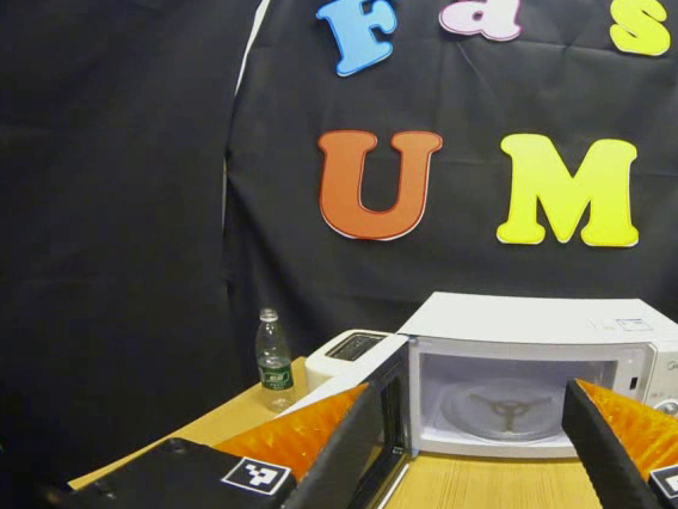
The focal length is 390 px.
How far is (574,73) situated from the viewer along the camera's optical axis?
69.9 cm

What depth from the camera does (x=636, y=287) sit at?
65.2 centimetres

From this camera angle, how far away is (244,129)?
963 millimetres

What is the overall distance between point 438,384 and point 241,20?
1.12 meters

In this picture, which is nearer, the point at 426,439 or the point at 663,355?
the point at 663,355

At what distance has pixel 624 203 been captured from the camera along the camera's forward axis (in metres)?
0.66

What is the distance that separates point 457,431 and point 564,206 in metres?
0.58

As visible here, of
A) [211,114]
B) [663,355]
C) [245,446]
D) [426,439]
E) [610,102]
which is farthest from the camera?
[211,114]

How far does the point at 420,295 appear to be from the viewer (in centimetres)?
84.8

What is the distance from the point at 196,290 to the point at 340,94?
674 mm

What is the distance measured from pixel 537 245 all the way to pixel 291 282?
23.40 inches

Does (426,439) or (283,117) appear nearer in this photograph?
(426,439)

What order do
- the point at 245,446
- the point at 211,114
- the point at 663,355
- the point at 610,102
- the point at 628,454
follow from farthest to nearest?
the point at 211,114 → the point at 610,102 → the point at 663,355 → the point at 245,446 → the point at 628,454

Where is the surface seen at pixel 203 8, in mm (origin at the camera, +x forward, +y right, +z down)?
(792, -451, -692)

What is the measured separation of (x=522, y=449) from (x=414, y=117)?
815mm

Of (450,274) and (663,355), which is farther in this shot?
(450,274)

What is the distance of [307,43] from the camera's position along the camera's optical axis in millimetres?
942

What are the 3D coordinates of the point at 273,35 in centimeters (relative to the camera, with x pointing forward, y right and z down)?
(94.6, -25.4, -68.9)

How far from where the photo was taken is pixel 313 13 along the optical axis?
940 millimetres

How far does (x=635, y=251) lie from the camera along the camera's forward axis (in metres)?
0.65

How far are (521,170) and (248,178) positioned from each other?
2.221ft

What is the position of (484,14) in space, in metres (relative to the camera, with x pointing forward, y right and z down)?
(0.777, 0.323, -0.725)

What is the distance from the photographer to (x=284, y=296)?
977mm
